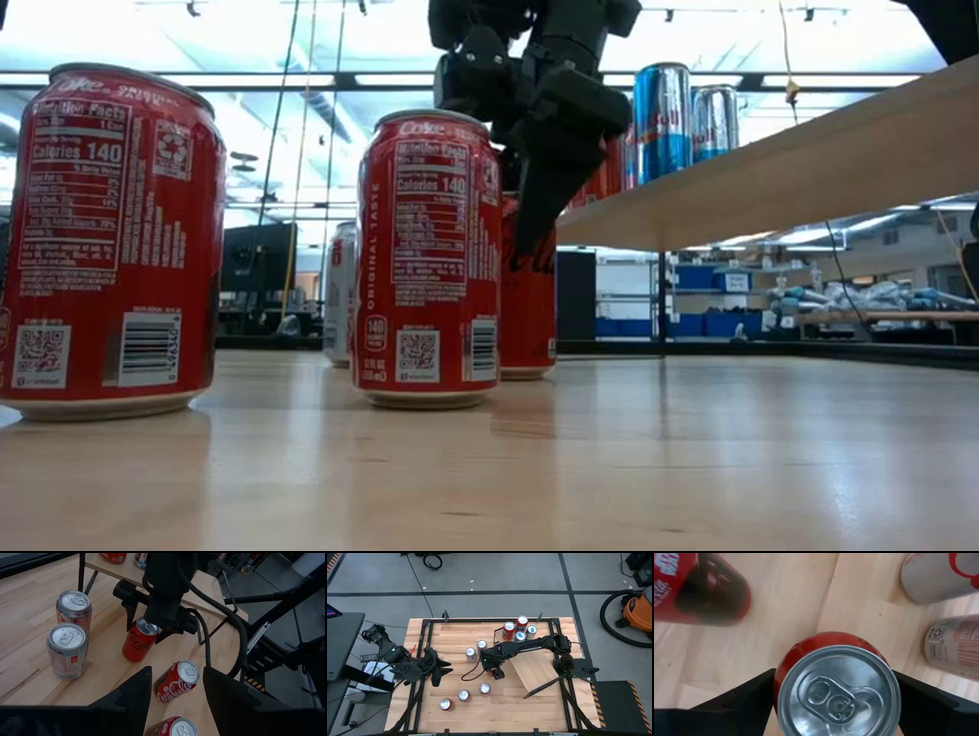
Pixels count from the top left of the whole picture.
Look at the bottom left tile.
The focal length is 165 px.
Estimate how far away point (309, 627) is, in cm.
360.1
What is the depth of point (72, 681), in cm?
35.2
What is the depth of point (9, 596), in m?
0.394
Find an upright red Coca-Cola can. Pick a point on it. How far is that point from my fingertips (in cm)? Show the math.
Where the fingertips would meet: at (178, 674), depth ≈ 11.0 cm
Upright red Coca-Cola can: at (139, 641), depth ≈ 36.1 cm
Forward = object depth - fingertip depth = 36.1 - 11.0 = 25.1 cm
Right of the fingertips ≈ -6.2 cm
Down from the fingertips ≈ -3.0 cm
Total distance = √(forward² + right² + down²) = √(25.1² + (-6.2)² + (-3.0)²) = 26.0 cm
